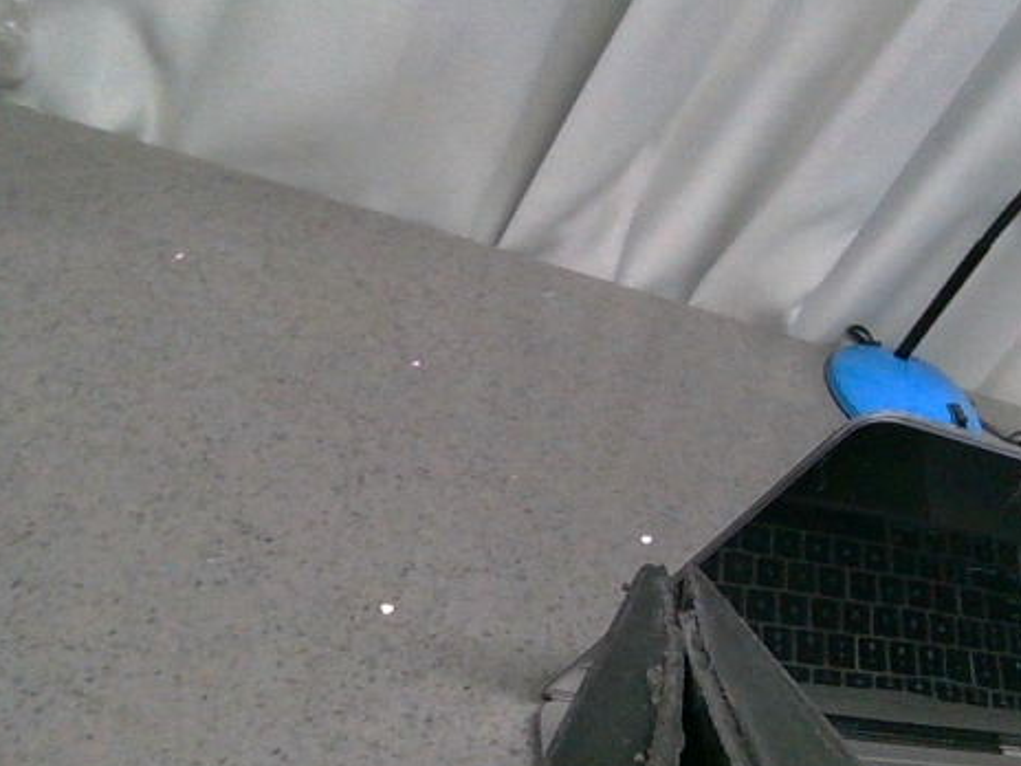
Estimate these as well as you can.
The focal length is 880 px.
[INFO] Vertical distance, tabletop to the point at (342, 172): 2.2 centimeters
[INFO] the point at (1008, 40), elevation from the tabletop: 25.6 centimeters
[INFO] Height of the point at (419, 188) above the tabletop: 2.7 centimeters
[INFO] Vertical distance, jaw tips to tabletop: 22.8 centimeters
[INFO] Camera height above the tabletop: 29.7 centimeters
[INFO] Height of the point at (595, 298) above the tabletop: 0.0 centimeters
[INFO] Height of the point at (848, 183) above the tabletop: 13.7 centimeters
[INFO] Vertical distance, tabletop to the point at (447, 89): 9.8 centimeters
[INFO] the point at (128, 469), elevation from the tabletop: 0.0 centimeters
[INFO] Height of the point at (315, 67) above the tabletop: 8.3 centimeters
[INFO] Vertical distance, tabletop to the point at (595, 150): 9.3 centimeters
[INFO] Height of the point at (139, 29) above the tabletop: 6.1 centimeters
